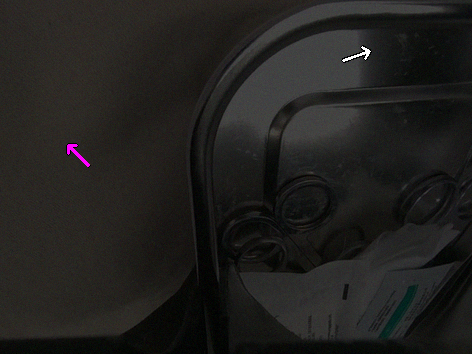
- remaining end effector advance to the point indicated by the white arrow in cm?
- 3.6cm
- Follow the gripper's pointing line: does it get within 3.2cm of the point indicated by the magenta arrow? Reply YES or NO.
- NO
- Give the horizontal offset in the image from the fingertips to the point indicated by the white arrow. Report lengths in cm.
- right 5.5cm
